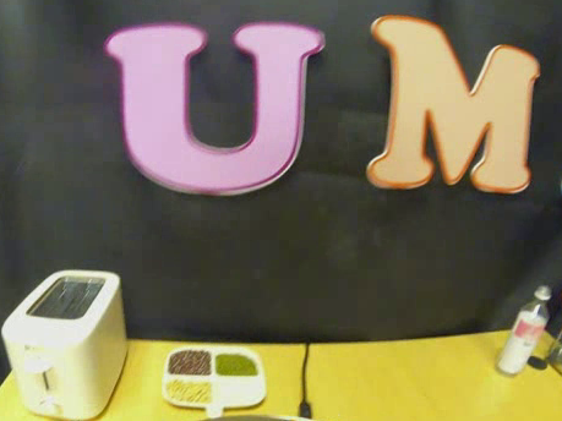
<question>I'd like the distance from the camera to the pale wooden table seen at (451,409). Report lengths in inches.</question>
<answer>Close to 19.8 inches.</answer>
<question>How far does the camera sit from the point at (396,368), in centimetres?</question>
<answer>Close to 61.1 centimetres.</answer>
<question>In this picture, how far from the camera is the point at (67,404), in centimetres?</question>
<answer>About 37.7 centimetres from the camera.</answer>
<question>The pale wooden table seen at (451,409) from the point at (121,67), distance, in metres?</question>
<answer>Roughly 0.763 metres.</answer>
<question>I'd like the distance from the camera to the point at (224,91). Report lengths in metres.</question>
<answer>Depth: 0.524 metres.</answer>
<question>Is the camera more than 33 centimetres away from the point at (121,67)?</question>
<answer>yep</answer>
